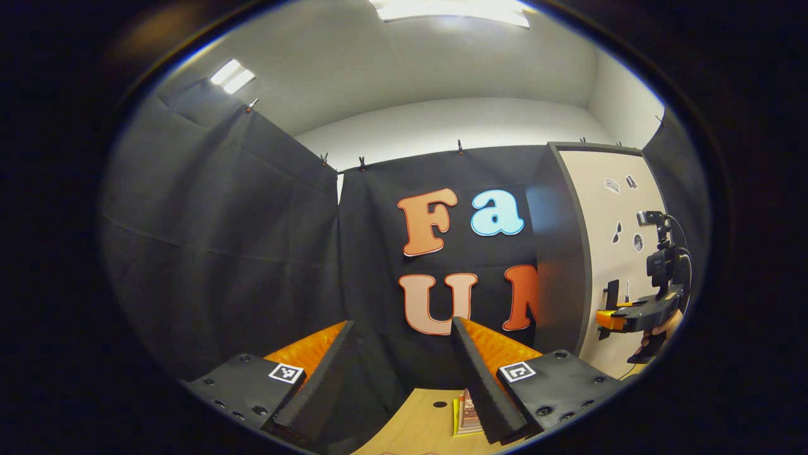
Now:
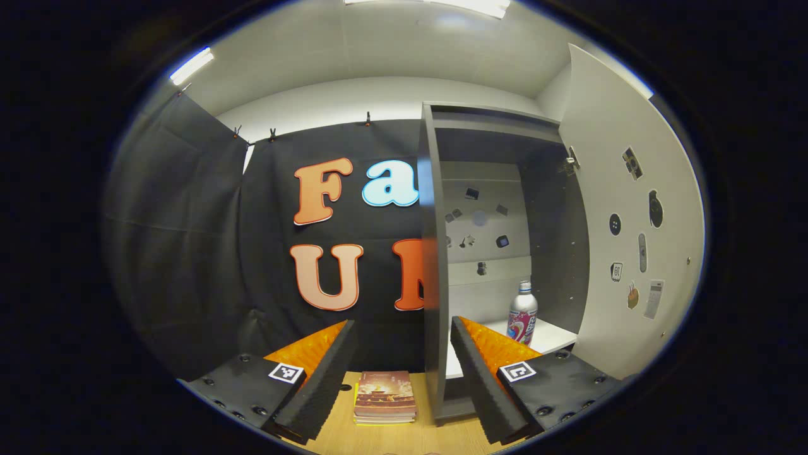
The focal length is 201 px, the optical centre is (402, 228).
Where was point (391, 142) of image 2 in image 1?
[490, 171]
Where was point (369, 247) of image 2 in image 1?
[483, 275]
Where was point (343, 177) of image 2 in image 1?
[449, 208]
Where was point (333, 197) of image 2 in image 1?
[442, 228]
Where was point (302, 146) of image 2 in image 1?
[399, 176]
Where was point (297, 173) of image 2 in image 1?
[400, 204]
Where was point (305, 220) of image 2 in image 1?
[416, 251]
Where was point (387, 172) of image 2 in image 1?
[492, 202]
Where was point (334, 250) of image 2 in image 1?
[448, 279]
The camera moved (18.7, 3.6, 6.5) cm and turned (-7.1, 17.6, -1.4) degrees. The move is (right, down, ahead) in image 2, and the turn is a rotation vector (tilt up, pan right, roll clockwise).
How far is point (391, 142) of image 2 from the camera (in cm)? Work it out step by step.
In image 1: (490, 171)
Lens distortion: too large to triangulate
Depth ≈ 82.3 cm
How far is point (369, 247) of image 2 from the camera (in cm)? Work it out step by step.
In image 1: (483, 275)
Lens distortion: too large to triangulate
Depth ≈ 70.9 cm
